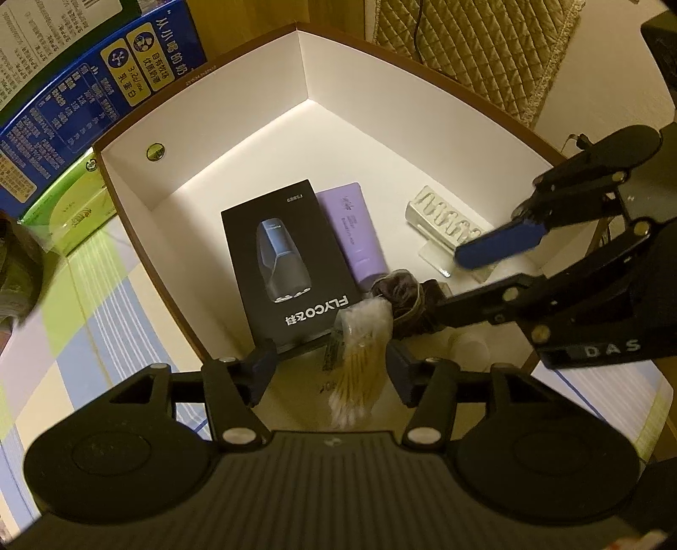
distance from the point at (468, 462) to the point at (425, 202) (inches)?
Around 8.4 inches.
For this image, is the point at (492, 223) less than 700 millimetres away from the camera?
yes
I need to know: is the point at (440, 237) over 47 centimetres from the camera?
no
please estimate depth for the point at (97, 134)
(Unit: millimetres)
Maybe 233 millimetres.
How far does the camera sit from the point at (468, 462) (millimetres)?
Its depth is about 49 millimetres.
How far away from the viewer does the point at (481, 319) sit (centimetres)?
It's about 13.7 centimetres away.
